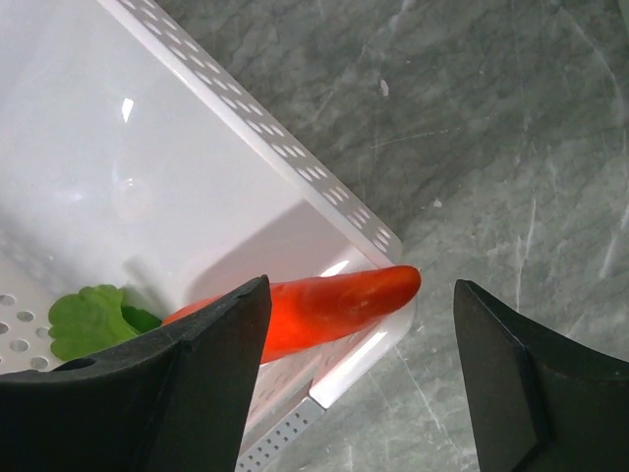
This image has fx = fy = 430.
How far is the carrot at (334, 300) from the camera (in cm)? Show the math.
Real span: about 2.3 cm
Endpoints: (327, 277), (346, 335)
Span in pixels = sqrt((346 - 327)^2 + (335 - 277)^2) = 61 px
Distance = focal length * real span / span in pixels = 430 * 2.3 / 61 = 16.2 cm
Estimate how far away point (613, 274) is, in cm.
23.2
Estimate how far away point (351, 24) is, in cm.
22.1
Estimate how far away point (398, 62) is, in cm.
22.2
